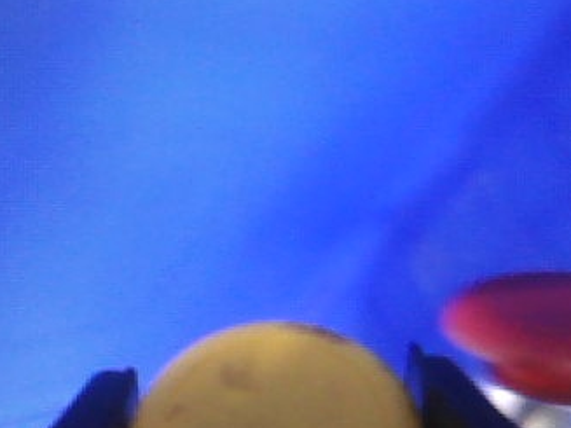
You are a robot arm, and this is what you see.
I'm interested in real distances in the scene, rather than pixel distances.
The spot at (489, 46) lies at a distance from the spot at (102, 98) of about 8 centimeters.
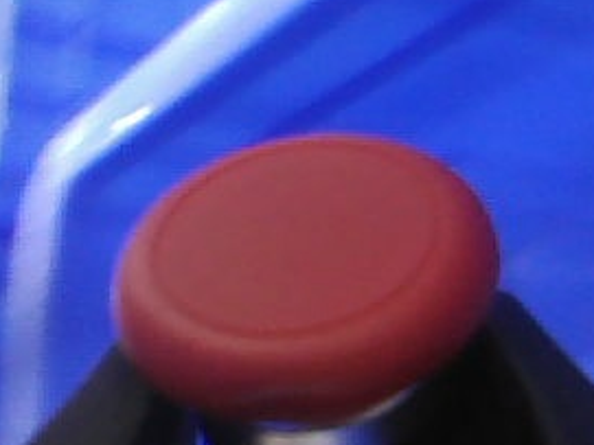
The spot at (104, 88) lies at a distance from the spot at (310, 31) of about 18 centimeters.
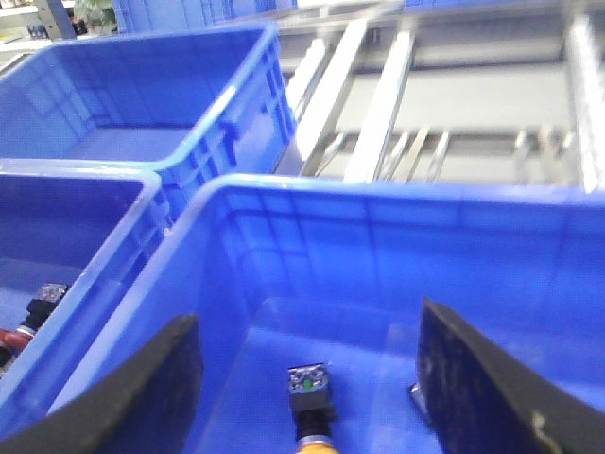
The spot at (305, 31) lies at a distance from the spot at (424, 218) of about 76 centimeters.
